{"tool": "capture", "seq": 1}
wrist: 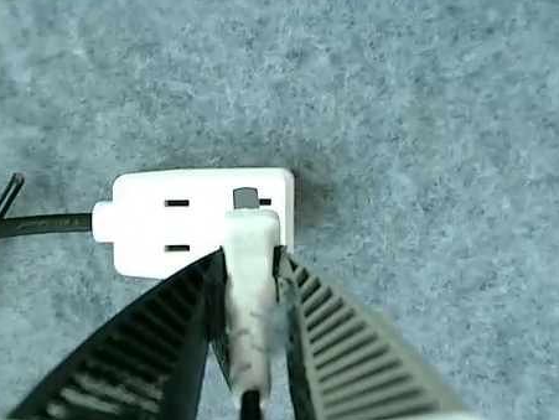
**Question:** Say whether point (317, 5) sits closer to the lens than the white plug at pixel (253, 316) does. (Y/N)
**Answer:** N.

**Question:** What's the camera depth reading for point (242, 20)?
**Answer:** Around 16.1 cm.

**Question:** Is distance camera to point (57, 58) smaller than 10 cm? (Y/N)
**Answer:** N.

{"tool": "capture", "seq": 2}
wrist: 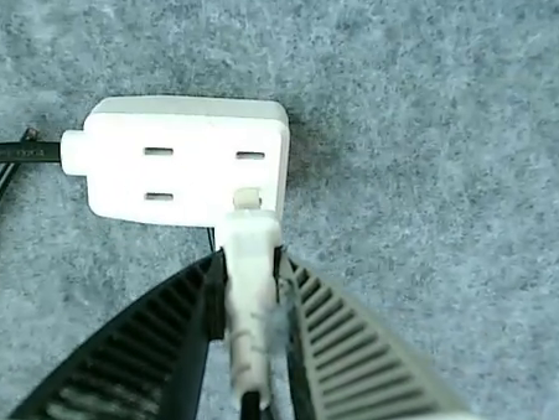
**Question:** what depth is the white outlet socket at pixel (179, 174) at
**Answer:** Around 15.3 cm.

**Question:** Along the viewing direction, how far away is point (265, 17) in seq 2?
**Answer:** Around 15.2 cm.

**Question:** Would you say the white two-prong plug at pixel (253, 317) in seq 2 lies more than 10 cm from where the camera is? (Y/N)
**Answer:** Y.

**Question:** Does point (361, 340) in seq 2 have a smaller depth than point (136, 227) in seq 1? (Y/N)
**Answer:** Y.

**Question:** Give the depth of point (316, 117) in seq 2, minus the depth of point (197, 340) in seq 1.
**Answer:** 5.1 cm.

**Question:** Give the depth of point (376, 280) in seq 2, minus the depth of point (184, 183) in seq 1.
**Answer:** 3.2 cm.

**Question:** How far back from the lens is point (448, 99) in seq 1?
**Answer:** Around 16.6 cm.

